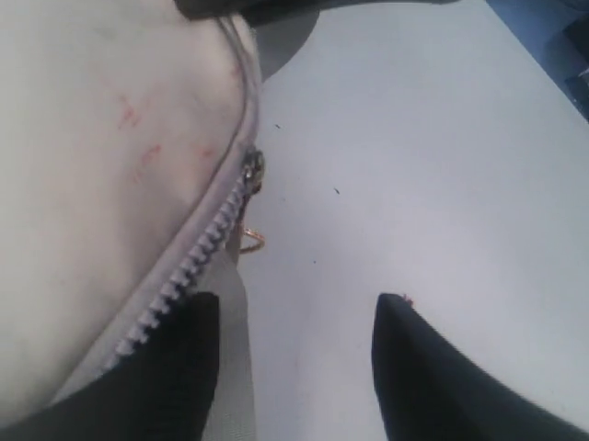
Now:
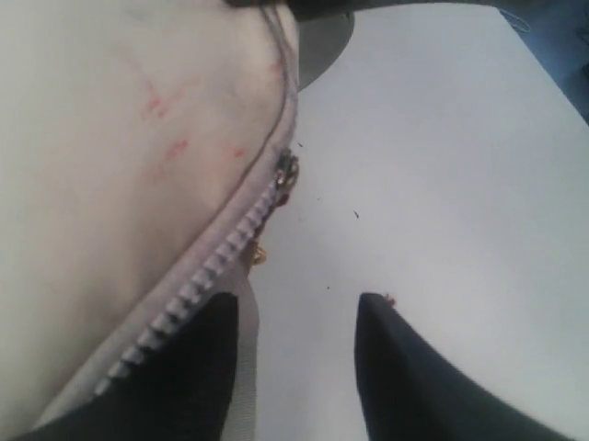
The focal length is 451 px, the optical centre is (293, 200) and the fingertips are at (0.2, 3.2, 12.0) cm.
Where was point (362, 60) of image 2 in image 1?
[332, 41]
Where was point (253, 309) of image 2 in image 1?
[241, 297]
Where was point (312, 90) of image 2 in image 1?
[284, 73]
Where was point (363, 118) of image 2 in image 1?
[337, 98]
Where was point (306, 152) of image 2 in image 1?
[283, 133]
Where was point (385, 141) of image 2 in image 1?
[360, 119]
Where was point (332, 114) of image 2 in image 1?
[305, 95]
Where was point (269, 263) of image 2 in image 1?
[264, 248]
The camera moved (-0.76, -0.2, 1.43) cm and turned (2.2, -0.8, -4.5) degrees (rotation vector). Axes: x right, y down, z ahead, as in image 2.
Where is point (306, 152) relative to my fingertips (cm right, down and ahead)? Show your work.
Same point in image 1: (283, 133)
Lens distortion: small, but there's too little parallax to triangulate reliably
Estimated depth ≈ 28.3 cm
Right of the camera = (x − centre x) × depth / focal length = (306 − 293) × 28.3 / 451 = 0.8 cm
Down from the camera = (y − centre y) × depth / focal length = (152 − 200) × 28.3 / 451 = -3.0 cm
From the fingertips = (right, down, depth) − fingertips = (0.8, -3.0, 28.3) − (0.2, 3.2, 12.0) = (0.6, -6.2, 16.3) cm
Would closing now pinch that exact spot? no
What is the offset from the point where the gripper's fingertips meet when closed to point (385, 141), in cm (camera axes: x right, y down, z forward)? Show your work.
Same point in image 1: (360, 119)
Lens distortion: small
With the camera's turn undone = (360, 119) rotated by (-2.2, 0.8, 4.5) degrees = (371, 142)
Shift in x = 371 − 385 = -14 px
Pixels from centre = 371 − 293 = 78 px
Depth = (focal length × move right − pixels from centre × move ahead) / shift = (451 × (-0.76) − 78 × 1.43) / (-14) = (-342.76 − 111.54) / (-14) = -454.3 / (-14) = 32.5 cm
Right of the camera = (x − centre x) × depth / focal length = (385 − 293) × 32.5 / 451 = 6.6 cm
Down from the camera = (y − centre y) × depth / focal length = (141 − 200) × 32.5 / 451 = -4.3 cm
From the fingertips = (right, down, depth) − fingertips = (6.6, -4.3, 32.5) − (0.2, 3.2, 12.0) = (6.4, -7.5, 20.5) cm
Would closing now pinch that exact spot? no
